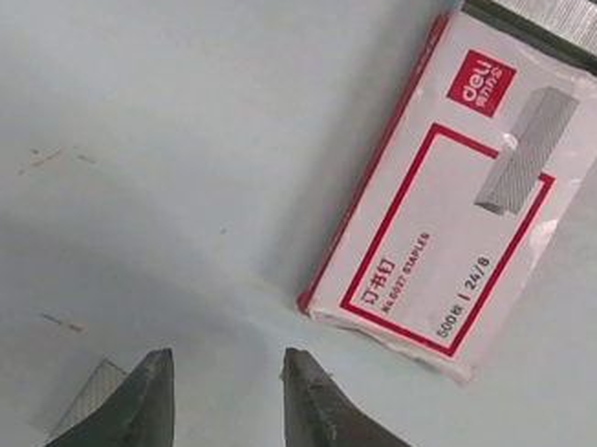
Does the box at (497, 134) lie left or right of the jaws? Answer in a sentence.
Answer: With the gripper as reference, the box at (497, 134) sits to the right.
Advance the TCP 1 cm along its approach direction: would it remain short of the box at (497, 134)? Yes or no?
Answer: Yes
